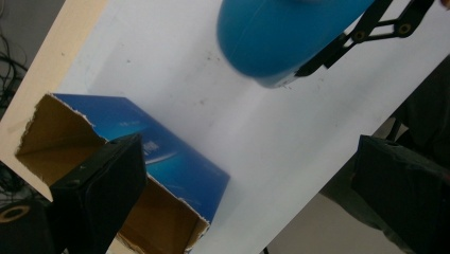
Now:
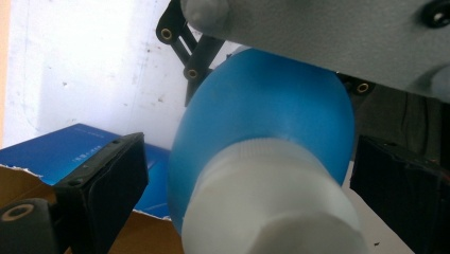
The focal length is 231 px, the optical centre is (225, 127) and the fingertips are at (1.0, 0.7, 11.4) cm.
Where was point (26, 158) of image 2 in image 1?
[85, 107]
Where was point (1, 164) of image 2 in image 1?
[68, 104]
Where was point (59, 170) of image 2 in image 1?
[107, 128]
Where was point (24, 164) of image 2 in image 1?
[84, 112]
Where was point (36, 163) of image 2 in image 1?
[92, 115]
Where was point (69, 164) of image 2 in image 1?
[116, 126]
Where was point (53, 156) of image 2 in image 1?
[104, 114]
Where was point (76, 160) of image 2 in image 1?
[120, 125]
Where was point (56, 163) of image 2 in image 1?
[106, 122]
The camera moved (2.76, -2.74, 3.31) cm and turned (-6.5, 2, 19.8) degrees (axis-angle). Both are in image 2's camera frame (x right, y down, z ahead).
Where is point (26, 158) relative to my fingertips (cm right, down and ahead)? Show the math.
In image 1: (85, 107)
Lens distortion: small
Without the rotation = (85, 107) rotated by (6.5, -2, -19.8) degrees = (70, 132)
Parallax in x = 70 - 26 = 44 px
Pixels from centre = 70 - 225 = -155 px
Depth = (focal length * move right - pixels from centre * move ahead) / parallax = (231 * 2.76 - (-155) * 3.31) / 44 = (637.56 - (-513.05)) / 44 = 1150.61 / 44 = 26.2 cm
Right of the camera ~ -22.9 cm
Down from the camera ~ 3.5 cm
Offset = (right, down, depth) - fingertips = (-22.9, 3.5, 26.2) - (1.0, 0.7, 11.4) = (-23.9, 2.8, 14.8) cm
Between the fingers? no
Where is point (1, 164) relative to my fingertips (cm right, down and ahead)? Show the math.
In image 1: (68, 104)
Lens distortion: small
Without the rotation = (68, 104) rotated by (6.5, -2, -19.8) degrees = (52, 135)
Parallax in x = 52 - 1 = 51 px
Pixels from centre = 52 - 225 = -173 px
Depth = (focal length * move right - pixels from centre * move ahead) / parallax = (231 * 2.76 - (-173) * 3.31) / 51 = (637.56 - (-572.63)) / 51 = 1210.19 / 51 = 23.7 cm
Right of the camera ~ -23.1 cm
Down from the camera ~ 3.9 cm
Offset = (right, down, depth) - fingertips = (-23.1, 3.9, 23.7) - (1.0, 0.7, 11.4) = (-24.1, 3.2, 12.3) cm
Between the fingers? no
